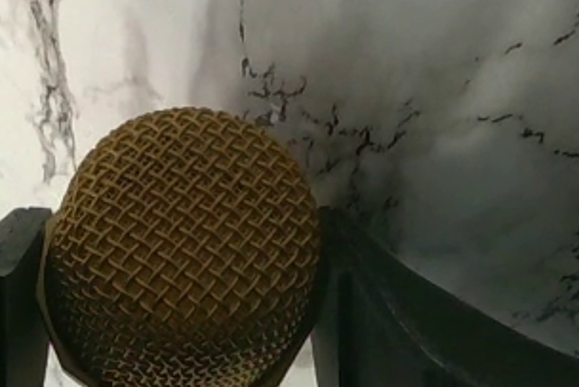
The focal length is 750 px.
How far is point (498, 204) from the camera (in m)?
0.12
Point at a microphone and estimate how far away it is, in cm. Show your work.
Location: (179, 283)
Edges: (48, 327), (319, 236)
Apparent span = √((319 - 48)² + (327 - 236)²) = 286 px
Actual span ≈ 4.6 cm
Depth = focal length · actual span / apparent span = 750 · 4.6 / 286 = 12.1 cm
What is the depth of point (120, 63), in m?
0.19
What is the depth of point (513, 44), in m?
0.10
